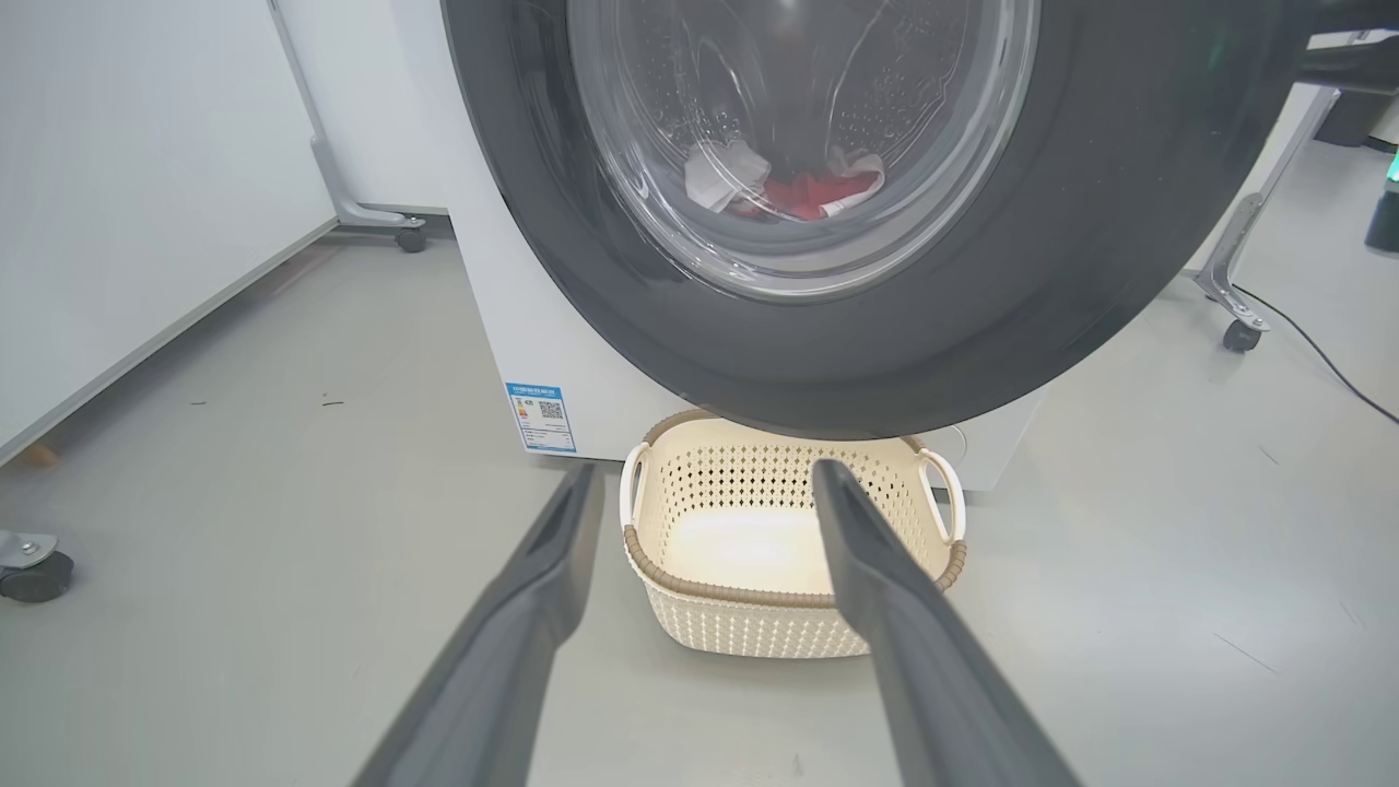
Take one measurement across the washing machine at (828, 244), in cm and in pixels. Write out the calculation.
Real span ~ 50.1 cm
Edge pixels: (460, 244), (1198, 244)
Span in pixels = 1198 - 460 = 738 px
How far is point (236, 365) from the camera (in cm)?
83.9
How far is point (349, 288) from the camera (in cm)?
102.3
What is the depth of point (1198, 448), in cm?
68.8
